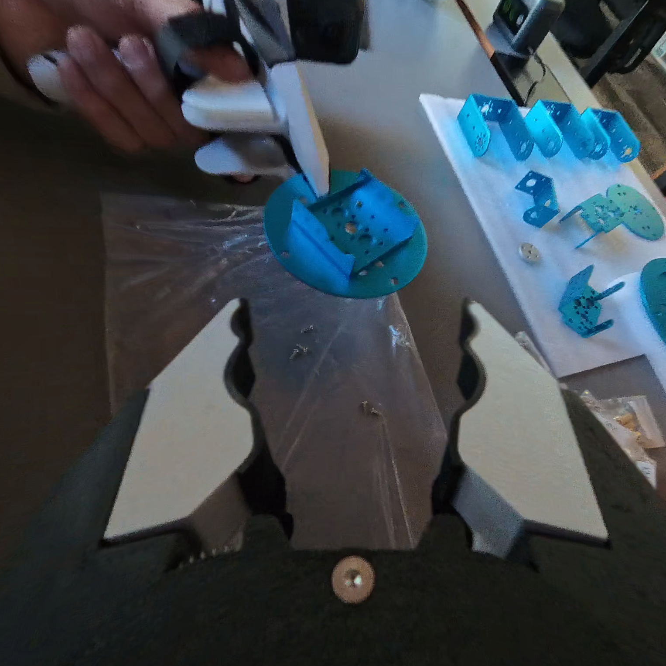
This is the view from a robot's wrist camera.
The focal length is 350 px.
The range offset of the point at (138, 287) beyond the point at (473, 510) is 144 millimetres.
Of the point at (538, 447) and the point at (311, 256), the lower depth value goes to the point at (538, 447).
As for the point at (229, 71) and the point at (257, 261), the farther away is the point at (257, 261).
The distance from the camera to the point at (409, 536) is 187 millimetres.
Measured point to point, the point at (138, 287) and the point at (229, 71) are 122 millimetres apart.
